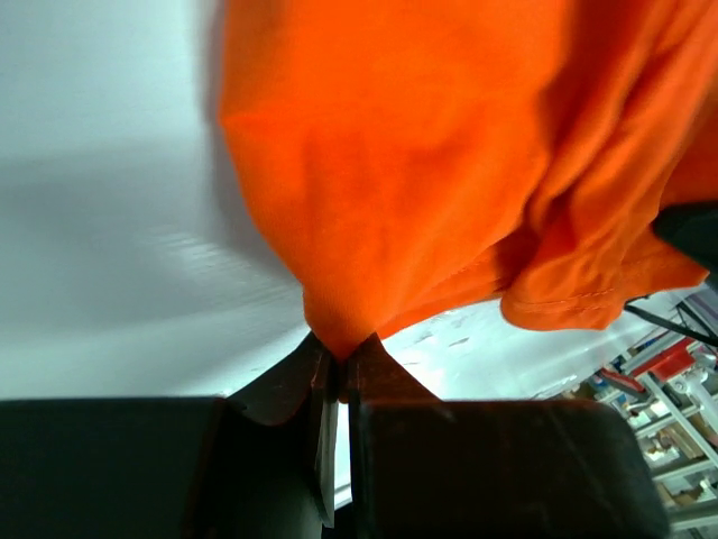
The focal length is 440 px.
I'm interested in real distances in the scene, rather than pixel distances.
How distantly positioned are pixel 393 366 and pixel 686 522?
4.068 m

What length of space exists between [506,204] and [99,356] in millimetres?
132

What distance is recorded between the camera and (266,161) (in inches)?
3.58

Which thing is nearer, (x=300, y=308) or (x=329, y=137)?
(x=329, y=137)

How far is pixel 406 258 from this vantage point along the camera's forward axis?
130mm

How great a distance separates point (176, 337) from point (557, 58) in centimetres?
13.1

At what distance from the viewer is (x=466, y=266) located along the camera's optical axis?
0.166 meters

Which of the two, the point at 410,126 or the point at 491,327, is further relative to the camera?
the point at 491,327

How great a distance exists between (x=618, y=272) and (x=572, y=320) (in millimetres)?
28

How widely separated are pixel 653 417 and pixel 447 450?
401.8 centimetres

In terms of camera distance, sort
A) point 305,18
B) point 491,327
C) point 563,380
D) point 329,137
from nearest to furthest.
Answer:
1. point 305,18
2. point 329,137
3. point 491,327
4. point 563,380

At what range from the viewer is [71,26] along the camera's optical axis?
6.2 centimetres

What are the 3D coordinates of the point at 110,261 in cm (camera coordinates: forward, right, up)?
(9.9, -5.7, 0.3)

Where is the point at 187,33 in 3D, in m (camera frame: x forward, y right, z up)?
(0.069, -0.028, 0.039)

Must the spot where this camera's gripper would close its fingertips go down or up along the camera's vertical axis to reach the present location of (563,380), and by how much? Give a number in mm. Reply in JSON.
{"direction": "down", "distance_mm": 169}

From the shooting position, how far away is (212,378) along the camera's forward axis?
168mm

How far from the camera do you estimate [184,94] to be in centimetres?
7.7

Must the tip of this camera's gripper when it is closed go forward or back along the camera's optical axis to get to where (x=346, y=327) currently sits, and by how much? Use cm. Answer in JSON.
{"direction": "back", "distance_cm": 2.6}

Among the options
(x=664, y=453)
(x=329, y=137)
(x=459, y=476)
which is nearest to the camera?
(x=459, y=476)

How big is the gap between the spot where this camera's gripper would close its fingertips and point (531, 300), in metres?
0.079

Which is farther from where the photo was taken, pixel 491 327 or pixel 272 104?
pixel 491 327

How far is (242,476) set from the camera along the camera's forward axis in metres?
0.046

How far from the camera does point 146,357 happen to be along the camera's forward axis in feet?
0.444

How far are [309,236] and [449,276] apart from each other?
0.214 feet

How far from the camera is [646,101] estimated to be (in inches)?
4.85

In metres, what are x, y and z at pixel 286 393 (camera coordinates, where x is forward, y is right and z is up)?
(0.081, -0.014, -0.022)

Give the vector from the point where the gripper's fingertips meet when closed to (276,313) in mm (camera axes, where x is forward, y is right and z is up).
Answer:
(2, -24, 3)
